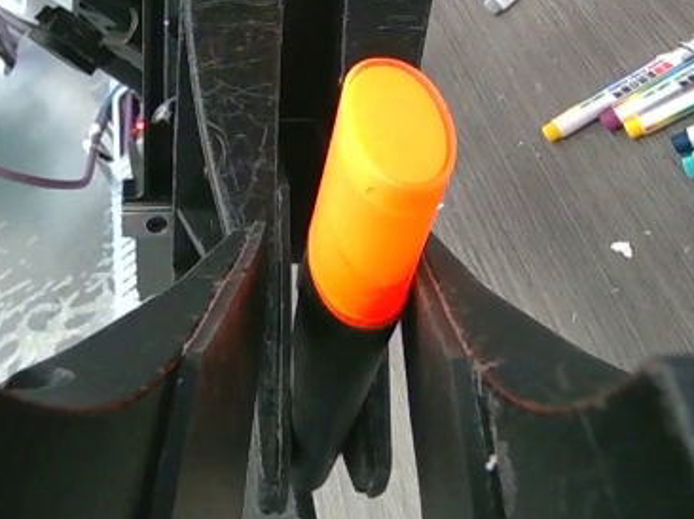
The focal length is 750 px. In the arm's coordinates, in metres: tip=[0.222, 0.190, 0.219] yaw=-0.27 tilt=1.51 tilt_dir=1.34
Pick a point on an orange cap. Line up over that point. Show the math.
Orange cap: at (393, 152)
Spot straight below the gripper: (634, 455)
Gap right in the image ≈ 0.035 m, ignoring height (the point only appears left of the landing spot because of the viewpoint)
Gap up in the image ≈ -0.014 m, ignoring height (the point only appears above the landing spot because of the viewpoint)
Image right, in the arm's axes = (cos(yaw), sin(yaw)) = (cos(-0.27), sin(-0.27)) = (0.964, -0.267)
Image up, in the arm's axes = (-sin(yaw), cos(yaw)) = (0.267, 0.964)
Move = gap right * image right + gap up * image up = 0.035 * (0.964, -0.267) + (-0.014) * (0.267, 0.964) = (0.030, -0.023) m
Goal = tip + move = (0.222, 0.190) + (0.030, -0.023) = (0.252, 0.167) m
Distance to move = sqrt(0.030^2 + (-0.023)^2) = 0.038 m
Lined up to begin with (within 0.02 m)? 0.038 >= 0.02, so no
